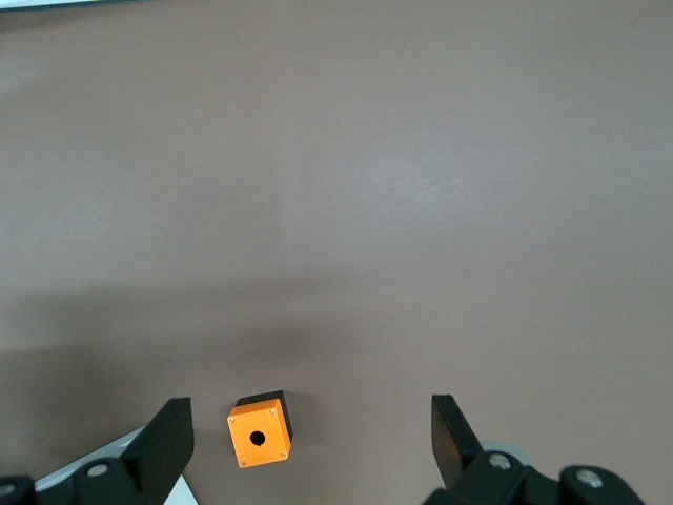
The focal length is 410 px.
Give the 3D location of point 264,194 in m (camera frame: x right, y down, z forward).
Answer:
(-0.111, -0.089, 0.605)

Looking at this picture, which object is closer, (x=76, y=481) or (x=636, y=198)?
(x=76, y=481)

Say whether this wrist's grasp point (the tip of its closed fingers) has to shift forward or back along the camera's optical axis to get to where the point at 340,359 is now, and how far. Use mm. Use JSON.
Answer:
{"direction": "forward", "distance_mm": 459}

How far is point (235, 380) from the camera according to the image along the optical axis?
2.062ft

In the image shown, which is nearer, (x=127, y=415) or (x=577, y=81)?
(x=577, y=81)

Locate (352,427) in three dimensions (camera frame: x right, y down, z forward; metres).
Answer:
(0.021, 0.270, 0.630)

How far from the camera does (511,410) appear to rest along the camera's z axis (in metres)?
0.62

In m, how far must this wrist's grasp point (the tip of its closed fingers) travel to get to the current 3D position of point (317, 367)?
0.47

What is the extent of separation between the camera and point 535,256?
602 mm

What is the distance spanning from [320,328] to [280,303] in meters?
0.07

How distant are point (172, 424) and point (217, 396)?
21.34 inches

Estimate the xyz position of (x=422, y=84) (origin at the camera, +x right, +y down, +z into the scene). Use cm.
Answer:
(12.0, -24.5, 58.7)

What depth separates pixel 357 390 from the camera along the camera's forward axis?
2.052 feet

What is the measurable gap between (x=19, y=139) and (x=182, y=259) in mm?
303

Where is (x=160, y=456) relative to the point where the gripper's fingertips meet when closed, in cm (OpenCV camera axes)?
(-4.3, 0.2, -4.1)

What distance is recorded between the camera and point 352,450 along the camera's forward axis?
633mm

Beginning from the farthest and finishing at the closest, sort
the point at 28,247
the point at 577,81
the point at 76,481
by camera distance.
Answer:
the point at 28,247
the point at 577,81
the point at 76,481

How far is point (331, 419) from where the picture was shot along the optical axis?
0.63 meters

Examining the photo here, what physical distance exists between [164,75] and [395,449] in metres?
0.67

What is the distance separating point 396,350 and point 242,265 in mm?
267

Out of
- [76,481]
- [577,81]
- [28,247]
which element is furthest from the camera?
[28,247]

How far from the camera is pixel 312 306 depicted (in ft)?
2.02

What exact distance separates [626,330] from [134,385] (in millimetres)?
759

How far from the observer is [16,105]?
1.976 feet

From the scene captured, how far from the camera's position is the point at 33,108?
1.975 ft

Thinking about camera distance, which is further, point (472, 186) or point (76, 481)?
point (472, 186)

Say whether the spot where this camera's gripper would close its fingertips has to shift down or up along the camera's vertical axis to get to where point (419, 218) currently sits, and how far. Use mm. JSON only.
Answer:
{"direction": "up", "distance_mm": 113}
